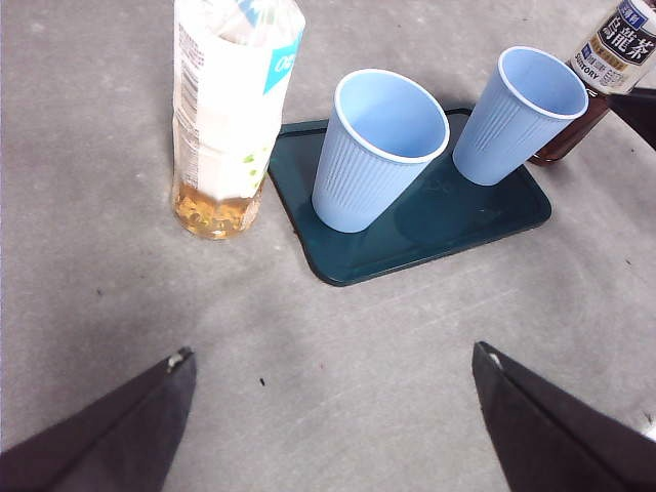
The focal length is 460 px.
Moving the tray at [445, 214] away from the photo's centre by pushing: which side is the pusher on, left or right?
Left.
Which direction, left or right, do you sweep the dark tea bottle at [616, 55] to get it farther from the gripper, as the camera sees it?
Right.
